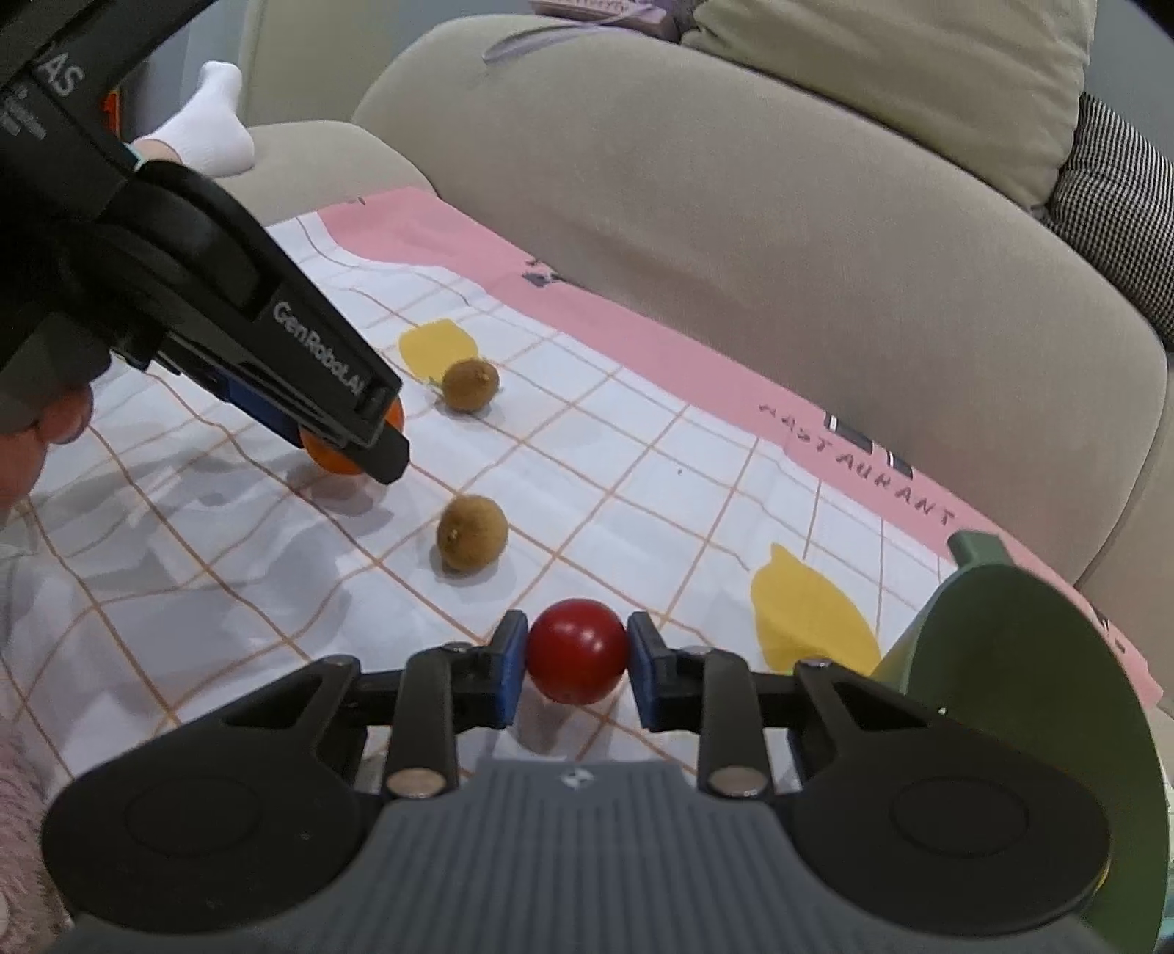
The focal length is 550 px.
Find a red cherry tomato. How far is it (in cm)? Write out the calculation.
Position in the image: (577, 647)
Endpoints: (572, 703), (582, 599)
Apparent size = sqrt((582 - 572)^2 + (703 - 599)^2) = 104 px
Actual size: about 2.6 cm
Distance = focal length * actual size / apparent size = 550 * 2.6 / 104 = 13.8 cm
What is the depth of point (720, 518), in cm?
25.4
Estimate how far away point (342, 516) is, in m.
0.198
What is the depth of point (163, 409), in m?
0.214
